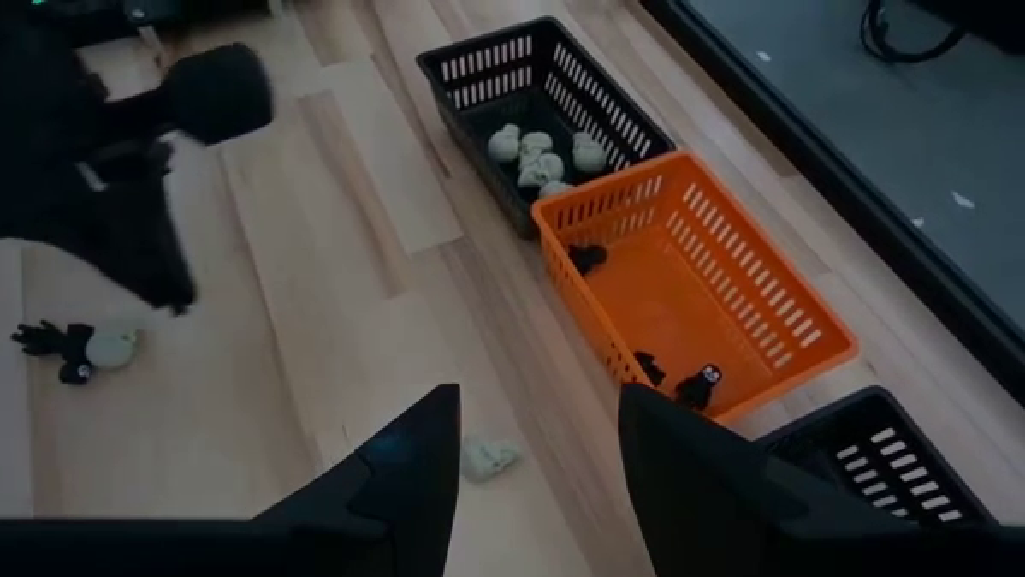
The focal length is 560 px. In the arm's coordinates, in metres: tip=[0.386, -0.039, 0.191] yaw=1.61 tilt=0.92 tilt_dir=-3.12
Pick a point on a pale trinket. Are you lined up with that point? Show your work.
Pale trinket: pixel (488, 458)
Going straight down, the gripper lands at: (499, 558)
Offset right in the image ≈ -0.005 m
Offset up in the image ≈ 0.051 m
Image right, in the arm's axes = (cos(yaw), sin(yaw)) = (cos(1.61), sin(1.61)) = (-0.039, 0.999)
Image up, in the arm's axes = (-sin(yaw), cos(yaw)) = (-0.999, -0.039)
Move = offset right * image right + offset up * image up = -0.005 * (-0.039, 0.999) + 0.051 * (-0.999, -0.039) = (-0.051, -0.007) m
New position = tip + move = (0.386, -0.039) + (-0.051, -0.007) = (0.335, -0.046) m
Distance to move = sqrt((-0.051)^2 + (-0.007)^2) = 0.051 m
Lined up (within 0.02 m)? 0.051 >= 0.02, so no
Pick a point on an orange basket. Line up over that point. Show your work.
Orange basket: pixel (736, 276)
Going straight down, the gripper lands at: (499, 558)
Offset right in the image ≈ 0.145 m
Offset up in the image ≈ 0.154 m
Image right, in the arm's axes = (cos(yaw), sin(yaw)) = (cos(1.61), sin(1.61)) = (-0.039, 0.999)
Image up, in the arm's axes = (-sin(yaw), cos(yaw)) = (-0.999, -0.039)
Move = offset right * image right + offset up * image up = 0.145 * (-0.039, 0.999) + 0.154 * (-0.999, -0.039) = (-0.160, 0.139) m
New position = tip + move = (0.386, -0.039) + (-0.160, 0.139) = (0.226, 0.100) m
Distance to move = sqrt((-0.160)^2 + 0.139^2) = 0.212 m
Lined up before moving (within 0.02 m)? 0.212 >= 0.02, so no
